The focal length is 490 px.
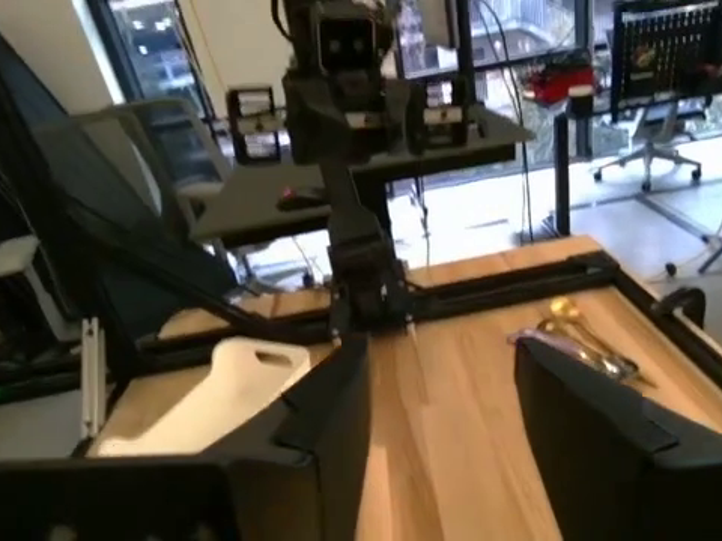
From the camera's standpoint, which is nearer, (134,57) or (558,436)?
(558,436)

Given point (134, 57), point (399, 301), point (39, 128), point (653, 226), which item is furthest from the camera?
point (134, 57)

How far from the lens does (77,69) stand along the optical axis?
3041 millimetres

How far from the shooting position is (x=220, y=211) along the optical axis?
1215 mm

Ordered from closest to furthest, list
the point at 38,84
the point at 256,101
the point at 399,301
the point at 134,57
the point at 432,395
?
1. the point at 256,101
2. the point at 432,395
3. the point at 399,301
4. the point at 38,84
5. the point at 134,57

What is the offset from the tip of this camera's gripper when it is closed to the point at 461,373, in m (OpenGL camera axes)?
(0.104, -0.110, -0.492)

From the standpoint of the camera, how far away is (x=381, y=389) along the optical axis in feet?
1.98

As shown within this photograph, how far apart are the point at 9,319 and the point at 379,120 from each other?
3160 millimetres

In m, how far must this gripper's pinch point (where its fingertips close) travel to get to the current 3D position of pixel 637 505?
0.05

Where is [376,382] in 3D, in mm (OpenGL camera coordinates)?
(22, -142, -620)

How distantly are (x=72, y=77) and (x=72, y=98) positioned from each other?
0.12 metres

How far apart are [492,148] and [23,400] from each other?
0.94 meters

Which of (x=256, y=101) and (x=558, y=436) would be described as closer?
(x=558, y=436)

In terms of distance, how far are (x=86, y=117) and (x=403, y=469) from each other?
76.18 inches

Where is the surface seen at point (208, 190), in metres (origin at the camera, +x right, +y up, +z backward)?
(-0.592, 0.316, -1.982)

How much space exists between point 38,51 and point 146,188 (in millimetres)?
1580

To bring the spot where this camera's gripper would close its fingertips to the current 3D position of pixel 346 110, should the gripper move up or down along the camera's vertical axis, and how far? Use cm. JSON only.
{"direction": "up", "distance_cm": 14.1}

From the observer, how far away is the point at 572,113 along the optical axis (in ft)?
7.01

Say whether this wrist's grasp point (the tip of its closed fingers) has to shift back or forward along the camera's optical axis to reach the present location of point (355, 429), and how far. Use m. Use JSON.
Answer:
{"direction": "back", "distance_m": 0.027}

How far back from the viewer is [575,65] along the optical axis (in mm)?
2335

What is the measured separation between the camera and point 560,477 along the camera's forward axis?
0.261 ft

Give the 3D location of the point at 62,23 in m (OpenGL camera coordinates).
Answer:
(-1.692, 1.411, -2.942)

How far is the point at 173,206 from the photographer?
210.7cm

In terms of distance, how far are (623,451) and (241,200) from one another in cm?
125.3

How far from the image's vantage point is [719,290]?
6.629ft

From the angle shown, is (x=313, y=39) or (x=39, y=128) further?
(x=39, y=128)

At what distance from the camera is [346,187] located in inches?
27.05
